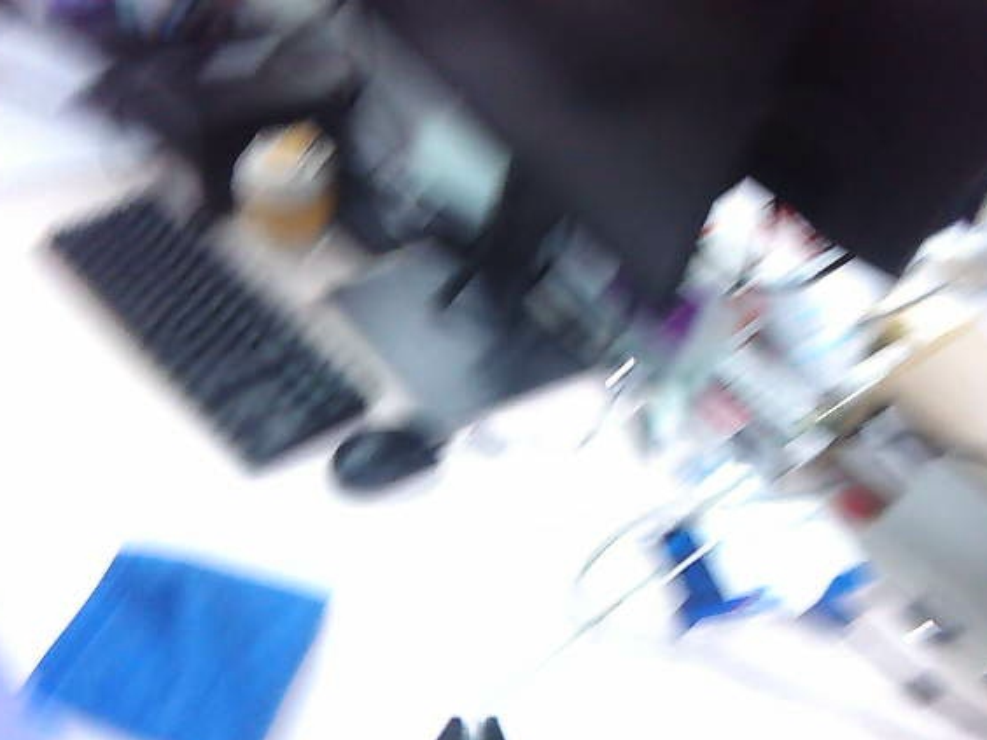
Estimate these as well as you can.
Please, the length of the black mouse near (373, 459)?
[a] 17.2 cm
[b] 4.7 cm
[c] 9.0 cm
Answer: c
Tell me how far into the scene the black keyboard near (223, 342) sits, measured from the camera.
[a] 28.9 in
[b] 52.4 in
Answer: a
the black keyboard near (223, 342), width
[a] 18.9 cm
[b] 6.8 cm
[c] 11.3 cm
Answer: c
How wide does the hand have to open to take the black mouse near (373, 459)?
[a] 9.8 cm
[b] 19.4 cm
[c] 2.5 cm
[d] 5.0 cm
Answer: d
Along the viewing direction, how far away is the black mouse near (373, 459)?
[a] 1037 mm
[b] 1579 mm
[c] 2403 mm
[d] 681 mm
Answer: d
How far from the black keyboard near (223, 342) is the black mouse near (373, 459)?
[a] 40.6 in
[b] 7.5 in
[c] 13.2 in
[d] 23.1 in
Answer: b
